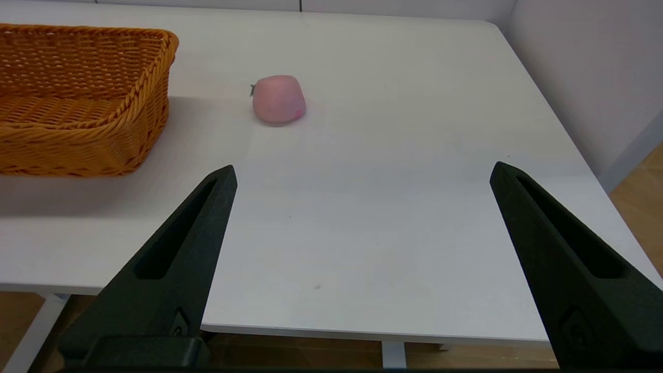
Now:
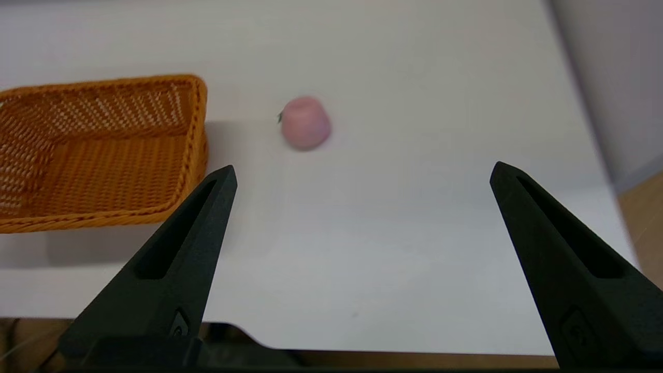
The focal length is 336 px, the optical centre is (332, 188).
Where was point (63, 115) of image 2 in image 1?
[5, 59]
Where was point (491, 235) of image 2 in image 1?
[480, 211]
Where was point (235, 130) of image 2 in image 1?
[201, 106]
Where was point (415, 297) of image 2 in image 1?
[394, 268]
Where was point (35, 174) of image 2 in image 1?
out of view
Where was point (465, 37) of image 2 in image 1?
[439, 61]
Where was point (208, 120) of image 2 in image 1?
[174, 96]
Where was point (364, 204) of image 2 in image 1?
[336, 175]
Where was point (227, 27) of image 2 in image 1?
[213, 36]
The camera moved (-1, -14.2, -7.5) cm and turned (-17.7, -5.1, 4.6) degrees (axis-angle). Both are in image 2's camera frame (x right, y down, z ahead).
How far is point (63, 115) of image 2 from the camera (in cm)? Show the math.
In image 1: (5, 59)
Lens distortion: small
With the camera's turn undone = (5, 59) rotated by (17.7, 5.1, -4.6) degrees = (-3, -31)
Parallax in y = -31 - 115 = -146 px
Pixels from centre = -31 - 188 = -219 px
Depth = (focal length * move down - pixels from centre * move ahead) / parallax = (336 * (-14.2) - (-219) * (-7.5)) / (-146) = (-4771.2 - 1642.5) / (-146) = -6413.7 / (-146) = 43.9 cm
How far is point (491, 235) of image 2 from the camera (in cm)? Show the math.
In image 1: (480, 211)
Lens distortion: small
With the camera's turn undone = (480, 211) rotated by (17.7, 5.1, -4.6) degrees = (520, 90)
Parallax in y = 90 - 235 = -145 px
Pixels from centre = 90 - 188 = -98 px
Depth = (focal length * move down - pixels from centre * move ahead) / parallax = (336 * (-14.2) - (-98) * (-7.5)) / (-145) = (-4771.2 - 735) / (-145) = -5506.2 / (-145) = 38.0 cm
